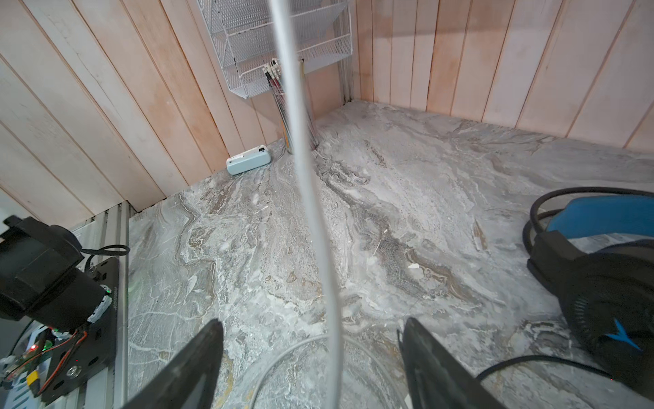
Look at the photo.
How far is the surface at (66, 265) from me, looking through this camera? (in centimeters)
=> 28 cm
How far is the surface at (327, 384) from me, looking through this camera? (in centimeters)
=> 21 cm
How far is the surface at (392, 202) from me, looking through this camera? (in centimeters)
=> 37 cm
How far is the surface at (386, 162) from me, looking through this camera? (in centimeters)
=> 45 cm
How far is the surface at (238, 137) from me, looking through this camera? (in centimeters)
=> 68 cm
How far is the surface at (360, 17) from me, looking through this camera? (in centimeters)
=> 65 cm
